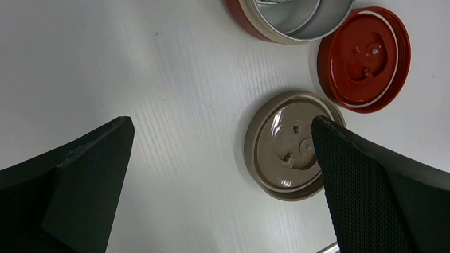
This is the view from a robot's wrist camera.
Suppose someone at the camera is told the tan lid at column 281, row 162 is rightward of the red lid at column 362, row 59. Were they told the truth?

no

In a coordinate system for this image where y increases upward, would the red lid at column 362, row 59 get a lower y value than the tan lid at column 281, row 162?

no

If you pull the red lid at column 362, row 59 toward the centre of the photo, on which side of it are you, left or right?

left

